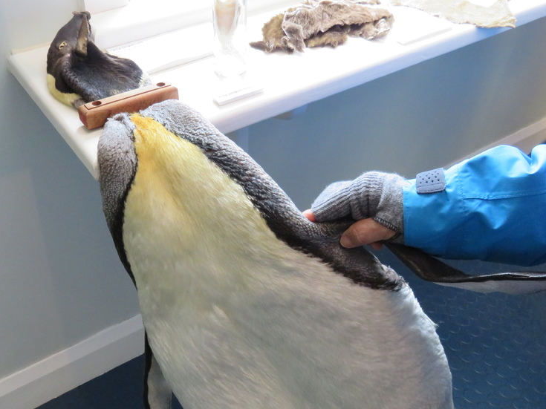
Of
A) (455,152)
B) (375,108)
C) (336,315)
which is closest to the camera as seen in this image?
(336,315)

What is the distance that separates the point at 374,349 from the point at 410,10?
0.64 m

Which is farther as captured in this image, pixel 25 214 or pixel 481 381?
pixel 481 381

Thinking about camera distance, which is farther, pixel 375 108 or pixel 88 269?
pixel 375 108

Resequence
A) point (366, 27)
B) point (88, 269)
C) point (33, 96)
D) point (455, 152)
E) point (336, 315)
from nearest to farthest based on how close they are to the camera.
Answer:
point (336, 315), point (33, 96), point (366, 27), point (88, 269), point (455, 152)

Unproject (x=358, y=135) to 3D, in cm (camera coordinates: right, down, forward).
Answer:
(20, -17, 133)

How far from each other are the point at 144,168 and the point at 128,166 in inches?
0.7

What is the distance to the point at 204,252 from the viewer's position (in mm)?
551

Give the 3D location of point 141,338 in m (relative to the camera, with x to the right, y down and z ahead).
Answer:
(-0.32, 0.32, 1.26)

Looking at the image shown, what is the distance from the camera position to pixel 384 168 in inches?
58.1

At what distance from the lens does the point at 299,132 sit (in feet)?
3.90

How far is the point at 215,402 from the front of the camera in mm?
608

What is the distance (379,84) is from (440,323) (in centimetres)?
60

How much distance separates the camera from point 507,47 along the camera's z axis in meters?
1.49

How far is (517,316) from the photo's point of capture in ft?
4.50

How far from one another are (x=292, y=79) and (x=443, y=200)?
282 mm

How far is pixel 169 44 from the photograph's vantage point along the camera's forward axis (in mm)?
841

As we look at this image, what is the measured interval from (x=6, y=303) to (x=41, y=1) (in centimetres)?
58

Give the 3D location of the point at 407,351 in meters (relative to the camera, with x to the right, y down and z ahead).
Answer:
(0.14, 0.16, 0.58)

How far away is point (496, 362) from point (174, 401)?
0.75 m

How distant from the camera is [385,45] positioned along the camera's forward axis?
857mm

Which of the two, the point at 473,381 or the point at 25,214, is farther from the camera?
the point at 473,381

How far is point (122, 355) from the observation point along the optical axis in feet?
4.14
